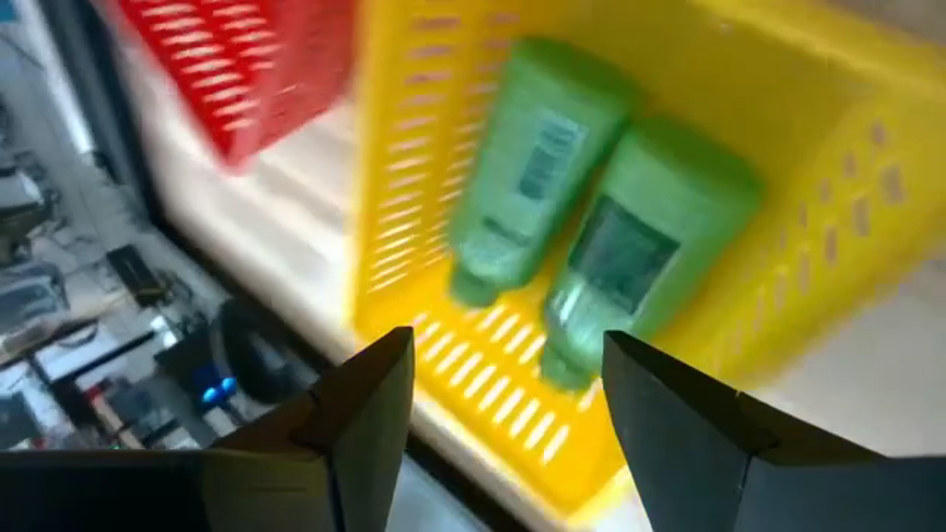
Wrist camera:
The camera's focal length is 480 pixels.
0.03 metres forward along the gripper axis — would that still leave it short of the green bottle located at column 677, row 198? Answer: nope
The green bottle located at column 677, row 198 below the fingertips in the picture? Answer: nope
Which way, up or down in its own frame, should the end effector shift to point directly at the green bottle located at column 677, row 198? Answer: up
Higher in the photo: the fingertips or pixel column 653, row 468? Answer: the fingertips
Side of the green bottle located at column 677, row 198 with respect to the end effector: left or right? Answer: right
